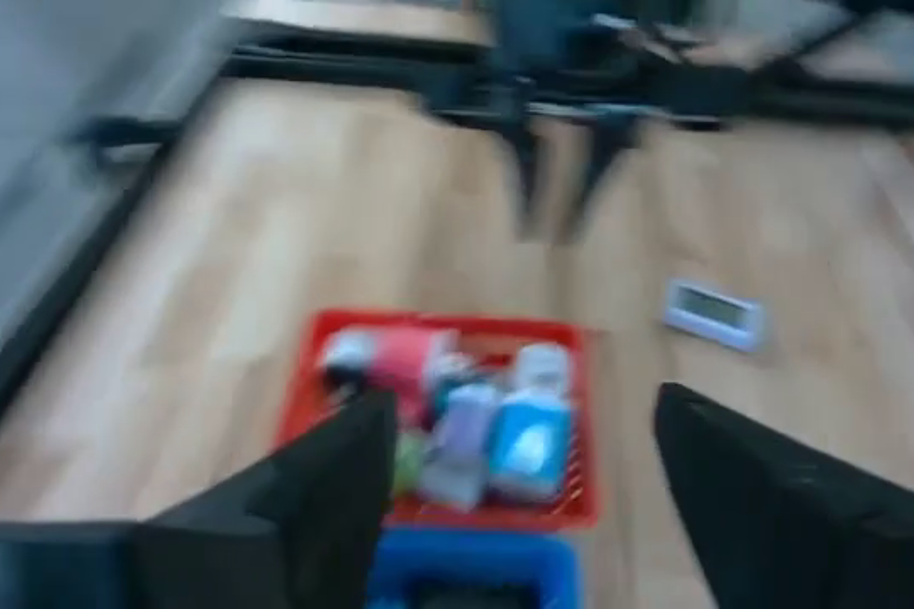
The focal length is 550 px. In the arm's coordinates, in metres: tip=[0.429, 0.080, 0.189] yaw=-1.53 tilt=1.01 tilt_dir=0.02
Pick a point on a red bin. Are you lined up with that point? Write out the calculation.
Red bin: at (440, 330)
Spot straight below the gripper: (490, 577)
Error right in the picture ≈ -0.027 m
Error up in the picture ≈ 0.125 m
Picture right, in the arm's axes = (cos(yaw), sin(yaw)) = (cos(-1.53), sin(-1.53)) = (0.041, -0.999)
Picture up, in the arm's axes = (-sin(yaw), cos(yaw)) = (0.999, 0.041)
Move = error right × picture right + error up × picture up = -0.027 × (0.041, -0.999) + 0.125 × (0.999, 0.041) = (0.124, 0.032) m
Goal = tip + move = (0.429, 0.080) + (0.124, 0.032) = (0.553, 0.112) m
Distance to move = √(0.124² + 0.032²) = 0.128 m
Lined up (within 0.02 m)? 0.128 ≥ 0.02, so no
